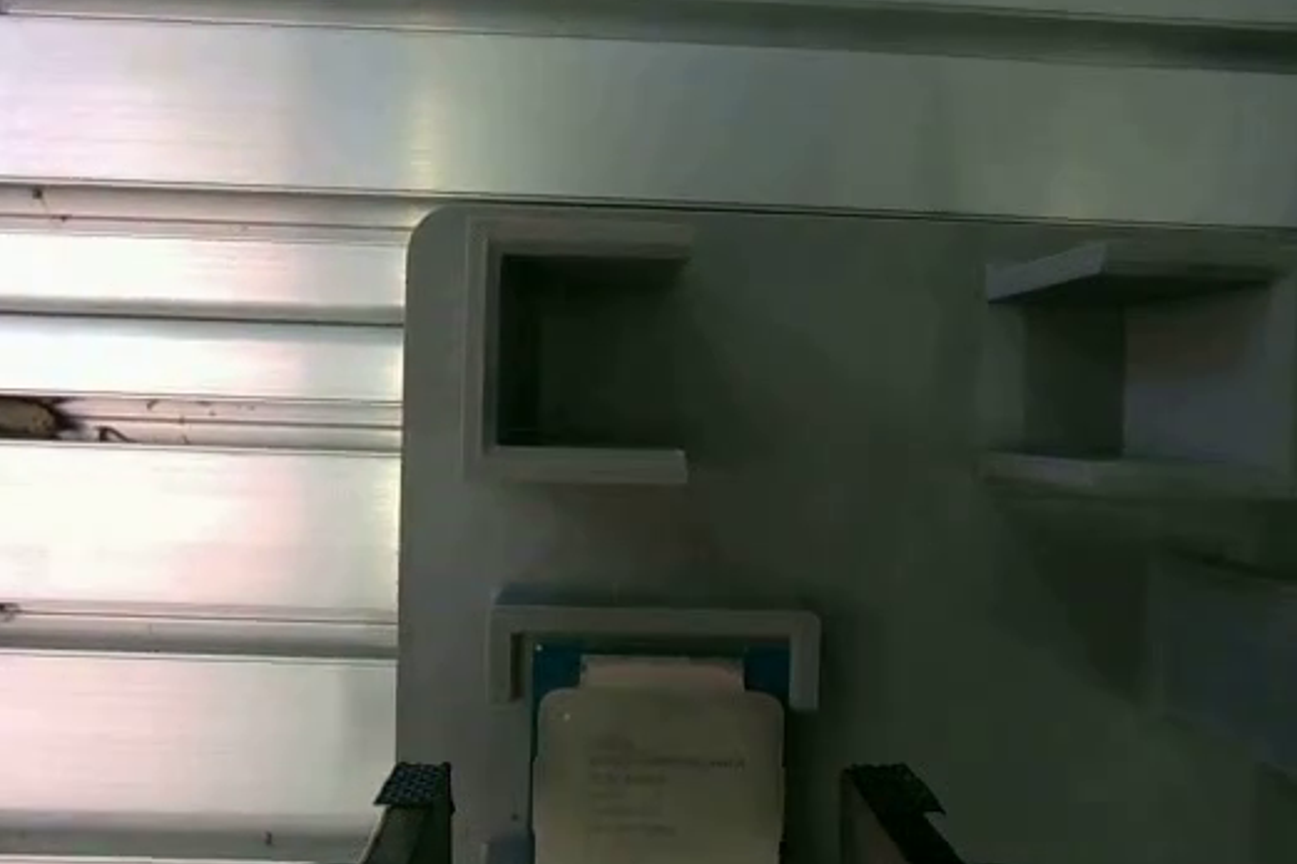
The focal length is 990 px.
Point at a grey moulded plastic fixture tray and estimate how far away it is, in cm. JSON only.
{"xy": [1151, 354], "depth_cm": 17.5}
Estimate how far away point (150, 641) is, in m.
0.188
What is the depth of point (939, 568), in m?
0.184
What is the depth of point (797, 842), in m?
0.183
